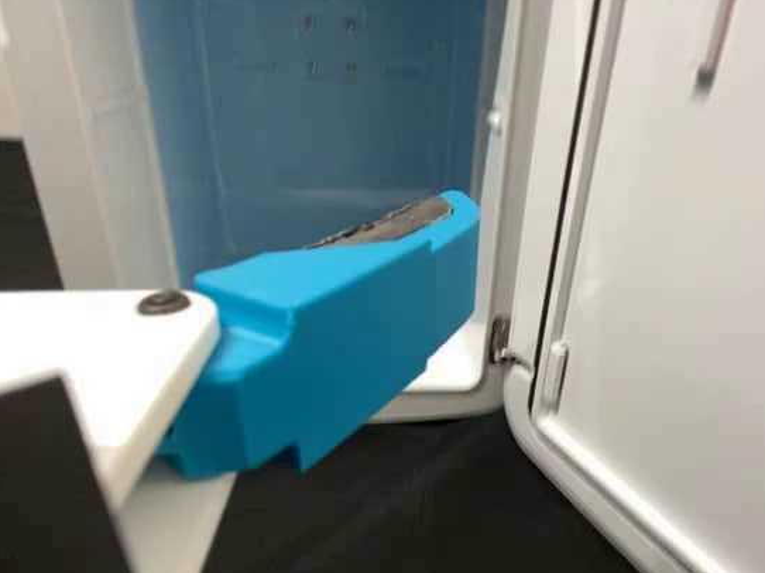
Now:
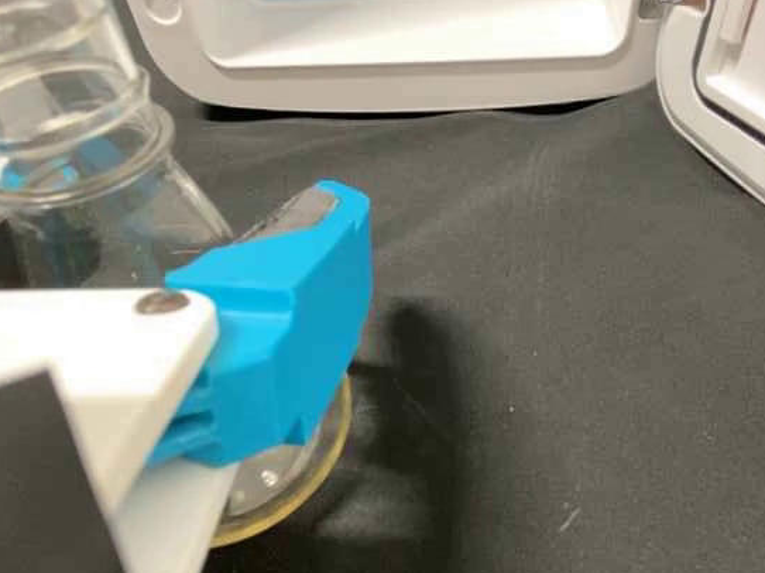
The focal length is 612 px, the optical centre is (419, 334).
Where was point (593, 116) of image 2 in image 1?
[461, 434]
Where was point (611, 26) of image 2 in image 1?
[471, 365]
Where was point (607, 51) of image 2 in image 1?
[468, 387]
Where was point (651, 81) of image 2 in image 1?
[500, 408]
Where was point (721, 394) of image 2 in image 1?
out of view
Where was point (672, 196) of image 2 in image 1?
[522, 511]
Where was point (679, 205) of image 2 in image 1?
[527, 519]
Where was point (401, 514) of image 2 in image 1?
out of view
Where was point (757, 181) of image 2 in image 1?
[580, 501]
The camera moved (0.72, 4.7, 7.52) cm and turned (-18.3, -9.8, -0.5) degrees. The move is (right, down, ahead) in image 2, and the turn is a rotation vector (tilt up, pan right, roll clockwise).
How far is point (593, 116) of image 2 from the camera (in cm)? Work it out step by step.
Match in image 1: (461, 434)
Lens distortion: small
Corrected for the turn = (461, 434) rotated by (18.3, 9.8, 0.5) degrees = (569, 237)
Disparity in y = 237 - 116 = 121 px
Pixels from centre = 237 - 334 = -97 px
Depth = (focal length * move down - pixels from centre * move ahead) / disparity = (612 * 4.7 - (-97) * 7.52) / 121 = (2876.4 - (-729.44)) / 121 = 3605.84 / 121 = 29.8 cm
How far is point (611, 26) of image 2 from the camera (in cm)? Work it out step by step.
Match in image 1: (471, 365)
Lens distortion: small
Corrected for the turn = (471, 365) rotated by (18.3, 9.8, 0.5) degrees = (585, 164)
Disparity in y = 164 - 26 = 138 px
Pixels from centre = 164 - 334 = -170 px
Depth = (focal length * move down - pixels from centre * move ahead) / disparity = (612 * 4.7 - (-170) * 7.52) / 138 = (2876.4 - (-1278.4)) / 138 = 4154.8 / 138 = 30.1 cm
